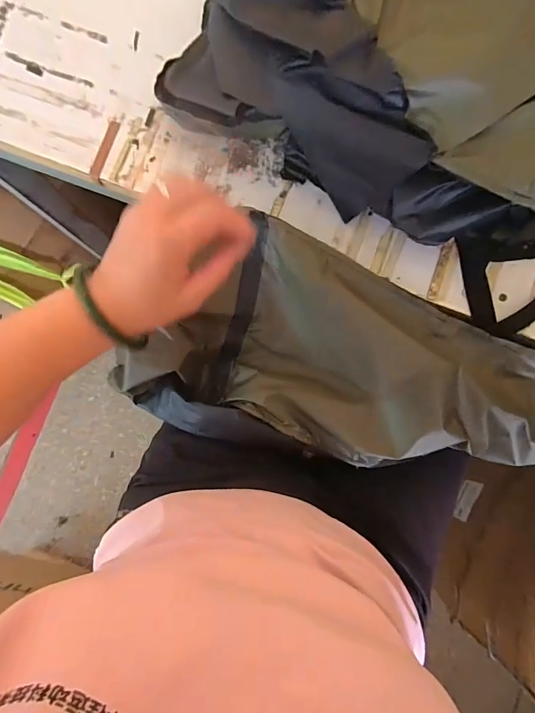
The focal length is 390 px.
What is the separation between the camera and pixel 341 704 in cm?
20.4

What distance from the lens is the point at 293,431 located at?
0.40 metres

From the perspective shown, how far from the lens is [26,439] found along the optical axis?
110.4 centimetres

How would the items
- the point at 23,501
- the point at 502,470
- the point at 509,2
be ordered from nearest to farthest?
the point at 509,2 → the point at 502,470 → the point at 23,501

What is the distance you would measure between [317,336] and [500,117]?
0.749ft

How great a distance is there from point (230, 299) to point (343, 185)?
0.498 feet

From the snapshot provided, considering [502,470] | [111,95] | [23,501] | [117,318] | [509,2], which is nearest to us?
[117,318]

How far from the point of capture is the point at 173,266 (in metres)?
0.27

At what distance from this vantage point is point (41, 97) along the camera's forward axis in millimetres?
434

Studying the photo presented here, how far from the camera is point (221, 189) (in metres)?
0.41

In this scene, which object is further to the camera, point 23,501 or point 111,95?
point 23,501

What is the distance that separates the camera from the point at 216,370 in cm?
43.7

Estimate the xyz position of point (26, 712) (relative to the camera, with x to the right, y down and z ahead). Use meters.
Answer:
(-0.098, 0.146, 0.154)

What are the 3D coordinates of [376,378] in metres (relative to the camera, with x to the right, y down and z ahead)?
(0.110, 0.024, 0.385)

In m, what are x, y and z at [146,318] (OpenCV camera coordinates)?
(-0.085, -0.025, 0.282)

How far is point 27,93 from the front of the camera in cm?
43.5

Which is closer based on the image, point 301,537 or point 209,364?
point 301,537

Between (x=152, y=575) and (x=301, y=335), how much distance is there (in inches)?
9.97

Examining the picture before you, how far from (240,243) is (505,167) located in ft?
0.71

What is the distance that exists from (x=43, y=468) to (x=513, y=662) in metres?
1.16

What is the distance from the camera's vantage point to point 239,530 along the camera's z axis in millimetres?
337

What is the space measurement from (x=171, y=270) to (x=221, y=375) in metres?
0.19

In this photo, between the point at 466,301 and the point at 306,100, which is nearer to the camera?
the point at 306,100
